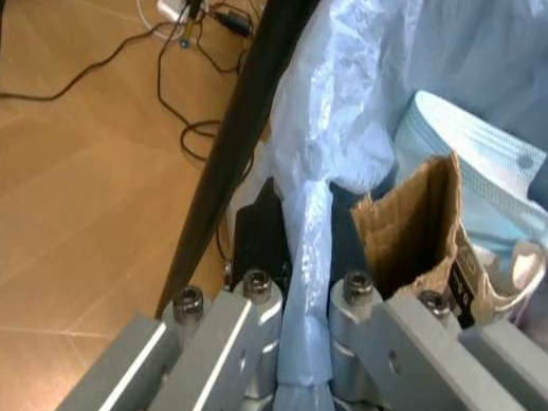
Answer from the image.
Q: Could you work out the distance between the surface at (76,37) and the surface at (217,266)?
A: 65.8 centimetres.
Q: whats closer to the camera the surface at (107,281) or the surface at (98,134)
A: The surface at (107,281).
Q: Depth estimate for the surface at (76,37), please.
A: 95.3 centimetres.
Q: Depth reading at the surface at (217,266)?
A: 82.3 centimetres.
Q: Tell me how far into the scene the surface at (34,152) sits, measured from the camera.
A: 77.1 centimetres.
